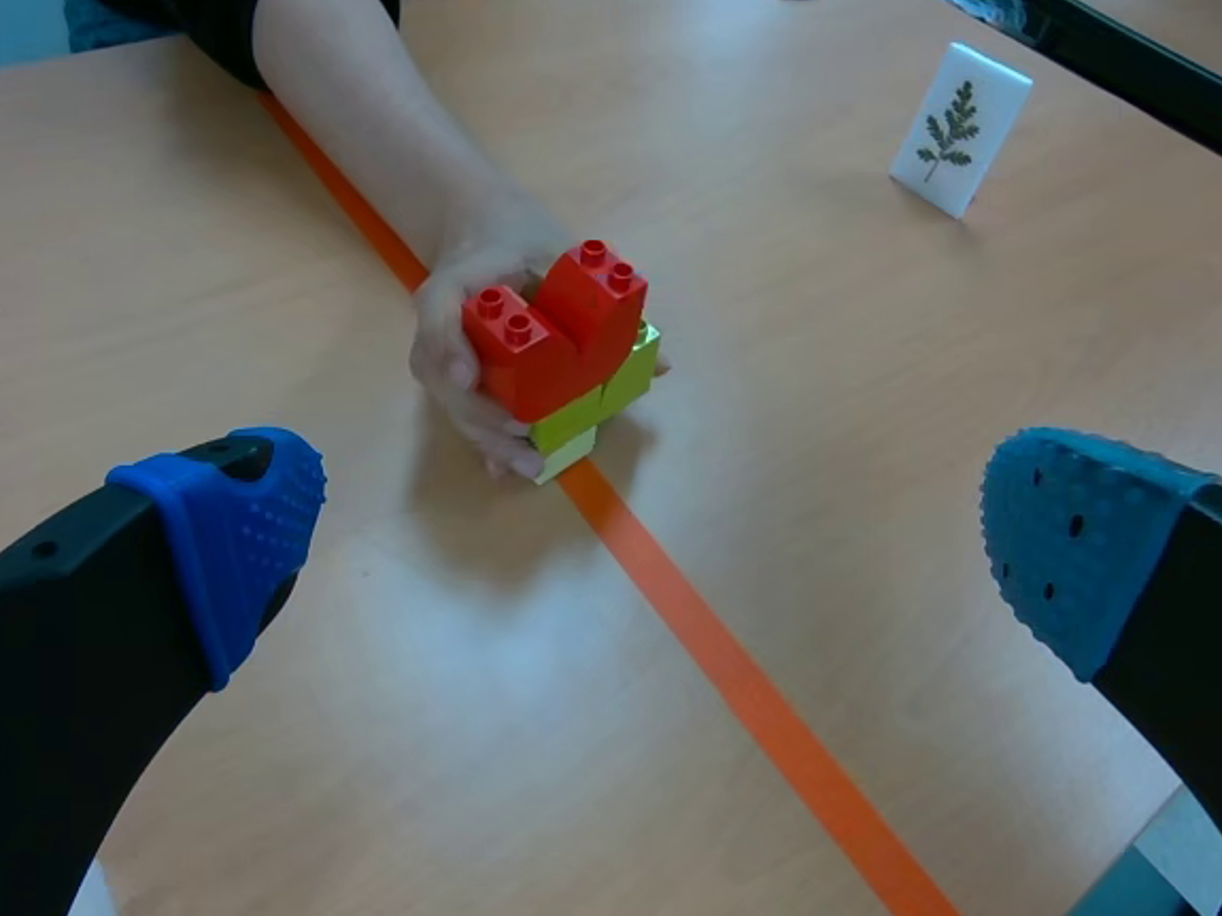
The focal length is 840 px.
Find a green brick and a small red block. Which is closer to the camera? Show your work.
Green brick: at (630, 383), depth ≈ 36.8 cm
Small red block: at (530, 362), depth ≈ 30.3 cm
Compare the depths: 30.3 < 36.8
Closer to the camera: small red block
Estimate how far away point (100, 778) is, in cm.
7.4
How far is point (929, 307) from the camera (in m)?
0.481
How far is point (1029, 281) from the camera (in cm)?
50.7
